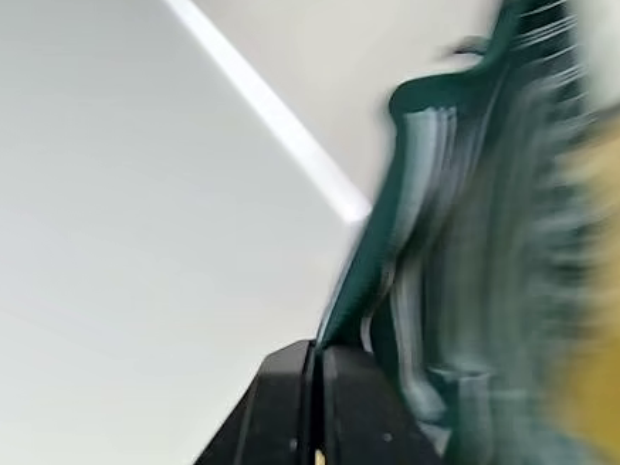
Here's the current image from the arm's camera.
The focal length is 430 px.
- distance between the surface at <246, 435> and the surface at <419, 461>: 26 mm
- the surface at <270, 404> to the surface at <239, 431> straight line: 7 mm
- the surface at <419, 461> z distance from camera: 58 mm
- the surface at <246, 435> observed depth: 61 mm
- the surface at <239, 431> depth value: 62 mm
